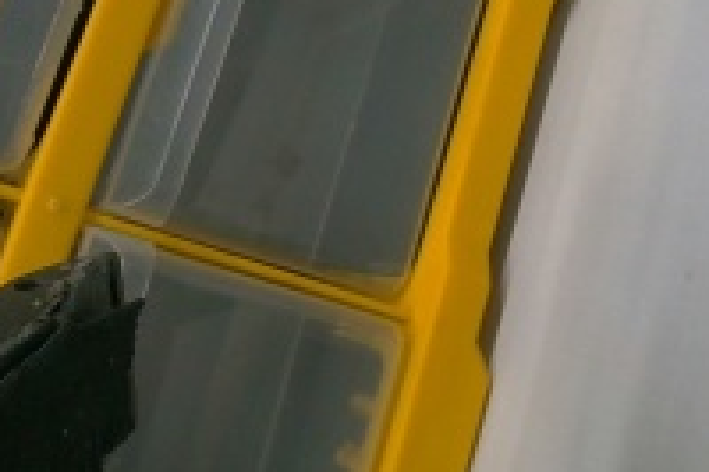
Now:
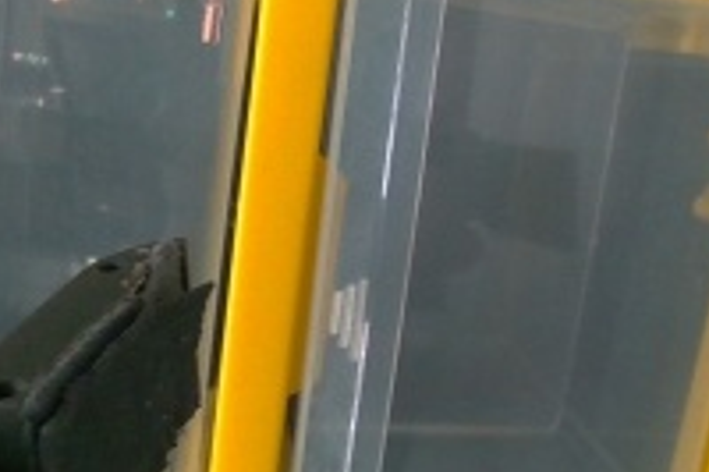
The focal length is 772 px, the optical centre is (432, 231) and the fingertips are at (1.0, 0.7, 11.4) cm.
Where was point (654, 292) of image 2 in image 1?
out of view
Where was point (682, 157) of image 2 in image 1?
[330, 414]
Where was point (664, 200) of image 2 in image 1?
[315, 448]
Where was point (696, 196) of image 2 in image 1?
[337, 448]
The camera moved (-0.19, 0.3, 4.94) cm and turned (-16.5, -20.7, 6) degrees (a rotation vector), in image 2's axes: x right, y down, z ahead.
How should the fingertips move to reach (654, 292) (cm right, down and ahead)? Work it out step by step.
Same point in image 1: out of view, so can't triangulate
Depth: about 14.9 cm
Right of the camera = (x - centre x) * depth / focal length = (654 - 432) * 14.9 / 772 = 4.3 cm
Down from the camera = (y - centre y) * depth / focal length = (292 - 231) * 14.9 / 772 = 1.2 cm
From the fingertips = (right, down, depth) - fingertips = (4.3, 1.2, 14.9) - (1.0, 0.7, 11.4) = (3.3, 0.5, 3.5) cm
If I closed now, would that point be between the fingertips? no
